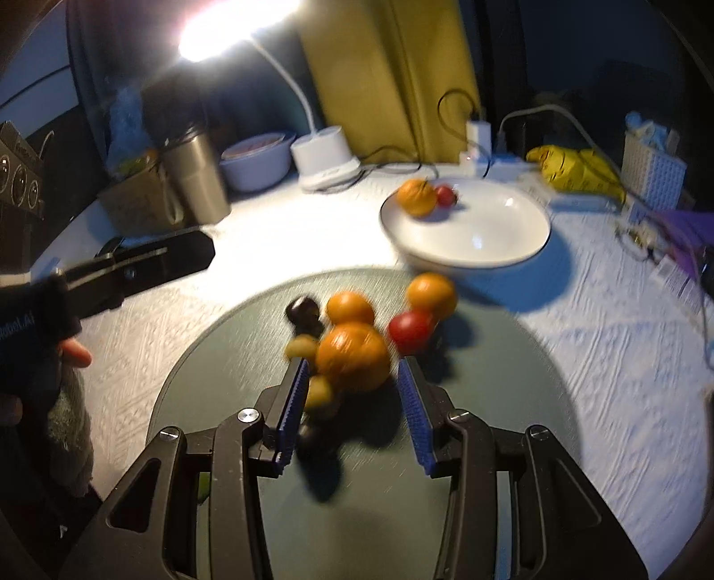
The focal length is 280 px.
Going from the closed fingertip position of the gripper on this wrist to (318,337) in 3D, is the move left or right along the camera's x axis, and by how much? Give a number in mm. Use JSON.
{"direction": "left", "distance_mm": 28}

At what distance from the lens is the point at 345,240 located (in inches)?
11.81

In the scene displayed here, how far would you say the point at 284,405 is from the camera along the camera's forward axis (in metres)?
0.083

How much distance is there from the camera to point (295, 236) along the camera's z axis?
32.6cm

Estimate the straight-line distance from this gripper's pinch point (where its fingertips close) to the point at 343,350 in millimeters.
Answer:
24

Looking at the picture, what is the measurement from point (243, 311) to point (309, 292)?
67 millimetres

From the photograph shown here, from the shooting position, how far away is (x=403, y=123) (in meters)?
0.385

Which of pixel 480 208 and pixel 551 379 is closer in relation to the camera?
pixel 551 379

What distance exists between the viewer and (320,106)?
0.408 m

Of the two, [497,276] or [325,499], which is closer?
[325,499]

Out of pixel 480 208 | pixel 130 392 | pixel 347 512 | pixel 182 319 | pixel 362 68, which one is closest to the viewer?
pixel 347 512

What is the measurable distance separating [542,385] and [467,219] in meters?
0.197

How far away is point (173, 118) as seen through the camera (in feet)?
1.224

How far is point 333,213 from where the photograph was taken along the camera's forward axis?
351 millimetres

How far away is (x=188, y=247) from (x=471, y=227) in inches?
10.38

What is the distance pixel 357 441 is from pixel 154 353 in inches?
8.90

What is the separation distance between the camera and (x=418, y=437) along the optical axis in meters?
0.079

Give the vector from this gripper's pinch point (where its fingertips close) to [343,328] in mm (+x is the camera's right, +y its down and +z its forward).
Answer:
(-7, -15, 36)

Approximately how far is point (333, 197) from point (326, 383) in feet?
0.985

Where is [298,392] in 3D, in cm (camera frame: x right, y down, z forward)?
(-2.1, 3.8, 9.7)

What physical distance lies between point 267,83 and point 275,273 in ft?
1.323

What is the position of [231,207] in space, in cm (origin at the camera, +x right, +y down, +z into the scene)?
(-21.3, -14.9, 43.1)

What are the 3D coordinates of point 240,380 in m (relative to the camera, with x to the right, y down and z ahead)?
(-0.087, 0.068, 0.192)

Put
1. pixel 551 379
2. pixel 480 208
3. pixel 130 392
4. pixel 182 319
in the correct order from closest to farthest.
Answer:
pixel 551 379, pixel 130 392, pixel 182 319, pixel 480 208

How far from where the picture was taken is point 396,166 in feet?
1.447

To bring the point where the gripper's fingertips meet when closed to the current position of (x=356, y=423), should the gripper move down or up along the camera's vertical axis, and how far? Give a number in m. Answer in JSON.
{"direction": "down", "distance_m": 0.044}
